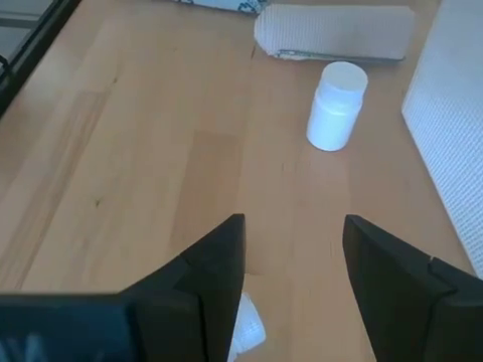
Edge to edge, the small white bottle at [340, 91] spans 4 cm.
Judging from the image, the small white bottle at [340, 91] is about 8 cm long.
